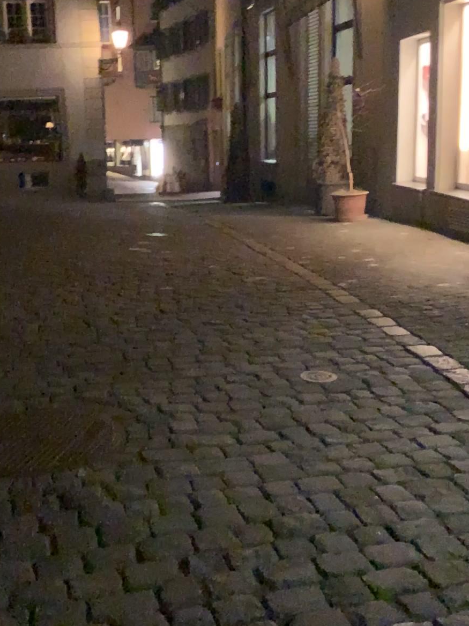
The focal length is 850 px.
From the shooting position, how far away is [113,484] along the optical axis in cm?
311

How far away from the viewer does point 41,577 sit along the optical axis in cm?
252

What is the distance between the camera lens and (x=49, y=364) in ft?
14.7

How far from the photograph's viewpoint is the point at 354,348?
15.8ft

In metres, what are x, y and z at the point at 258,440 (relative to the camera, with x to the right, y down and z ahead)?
(0.10, 0.53, 3.53)

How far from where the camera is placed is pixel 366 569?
255 cm

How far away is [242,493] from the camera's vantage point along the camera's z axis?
306 cm

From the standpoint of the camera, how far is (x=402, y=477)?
3.18 m

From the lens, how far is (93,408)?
3.86m

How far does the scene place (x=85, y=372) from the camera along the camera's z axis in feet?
14.3
